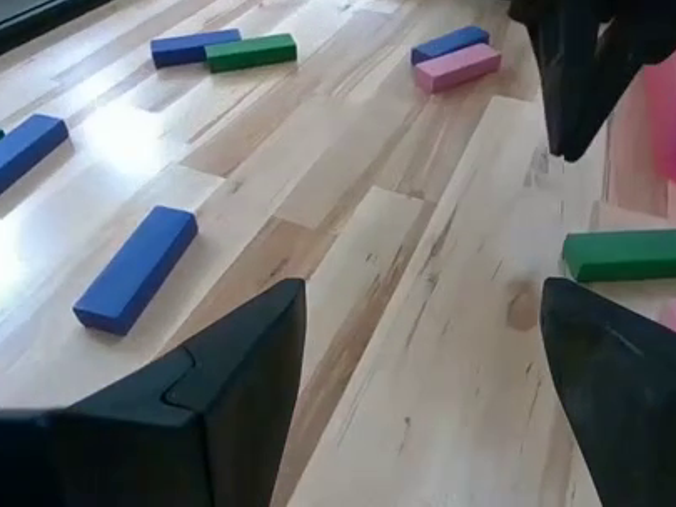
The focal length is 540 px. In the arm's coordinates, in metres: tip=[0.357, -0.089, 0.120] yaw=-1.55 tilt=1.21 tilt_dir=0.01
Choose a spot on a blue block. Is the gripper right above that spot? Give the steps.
Blue block: at (137, 267)
Going straight down, the gripper lands: below the image
Error right in the image ≈ -0.130 m
Error up in the image ≈ 0.116 m
Image right, in the arm's axes = (cos(yaw), sin(yaw)) = (cos(-1.55), sin(-1.55)) = (0.021, -1.000)
Image up, in the arm's axes = (-sin(yaw), cos(yaw)) = (1.000, 0.021)
Move = error right × image right + error up × image up = -0.130 × (0.021, -1.000) + 0.116 × (1.000, 0.021) = (0.113, 0.132) m
New position = tip + move = (0.357, -0.089) + (0.113, 0.132) = (0.470, 0.043) m
Distance to move = √(0.113² + 0.132²) = 0.174 m
Lined up (within 0.02 m)? 0.174 ≥ 0.02, so no
